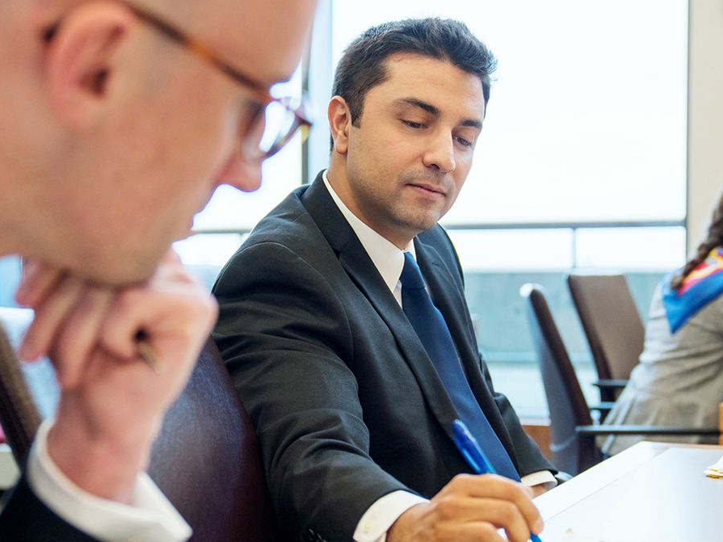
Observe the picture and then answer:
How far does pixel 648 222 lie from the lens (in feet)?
17.5

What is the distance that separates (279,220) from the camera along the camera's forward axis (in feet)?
5.75

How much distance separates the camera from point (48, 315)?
0.79 metres

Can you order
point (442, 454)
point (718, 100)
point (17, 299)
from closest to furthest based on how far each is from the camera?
point (17, 299), point (442, 454), point (718, 100)

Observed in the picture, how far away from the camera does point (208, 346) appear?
140cm

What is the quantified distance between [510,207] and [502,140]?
0.33m

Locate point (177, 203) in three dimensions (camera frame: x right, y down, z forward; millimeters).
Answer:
(-113, -41, 695)

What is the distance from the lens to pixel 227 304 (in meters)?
1.61

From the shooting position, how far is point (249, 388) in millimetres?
1475

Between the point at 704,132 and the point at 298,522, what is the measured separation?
4.24 metres

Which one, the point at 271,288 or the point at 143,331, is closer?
the point at 143,331

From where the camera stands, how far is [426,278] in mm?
2043

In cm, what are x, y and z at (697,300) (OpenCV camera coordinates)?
(98, 9, 333)

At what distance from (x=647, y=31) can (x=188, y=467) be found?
4636mm

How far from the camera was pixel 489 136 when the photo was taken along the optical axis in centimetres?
564

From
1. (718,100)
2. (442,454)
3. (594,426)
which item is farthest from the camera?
(718,100)

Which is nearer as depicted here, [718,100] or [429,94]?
[429,94]

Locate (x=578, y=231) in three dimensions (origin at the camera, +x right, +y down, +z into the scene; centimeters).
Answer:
(104, -19, 544)

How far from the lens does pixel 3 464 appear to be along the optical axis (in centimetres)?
523

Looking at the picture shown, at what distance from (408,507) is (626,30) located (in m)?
4.60

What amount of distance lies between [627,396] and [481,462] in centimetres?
207

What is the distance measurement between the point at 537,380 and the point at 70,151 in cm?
532

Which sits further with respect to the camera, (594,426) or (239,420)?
(594,426)
